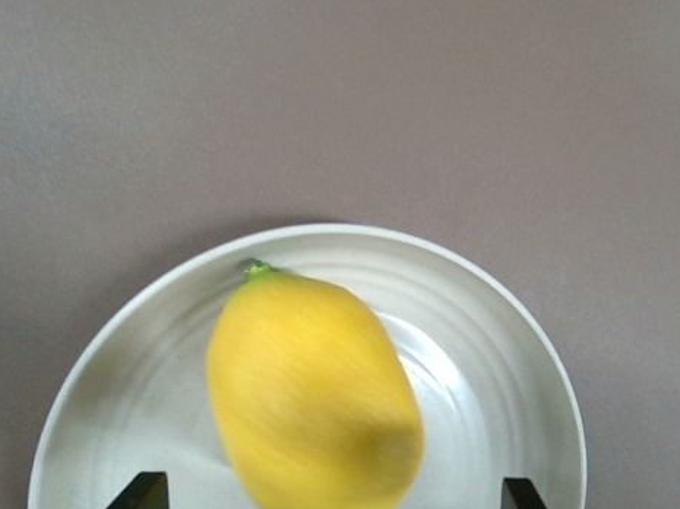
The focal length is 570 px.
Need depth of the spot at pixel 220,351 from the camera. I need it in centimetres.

16.0

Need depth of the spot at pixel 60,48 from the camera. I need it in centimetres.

20.5

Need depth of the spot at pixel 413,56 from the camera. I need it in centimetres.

22.5

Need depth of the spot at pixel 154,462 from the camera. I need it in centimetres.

20.1

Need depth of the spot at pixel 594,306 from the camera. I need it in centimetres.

23.8

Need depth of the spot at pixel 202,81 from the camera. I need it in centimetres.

21.2

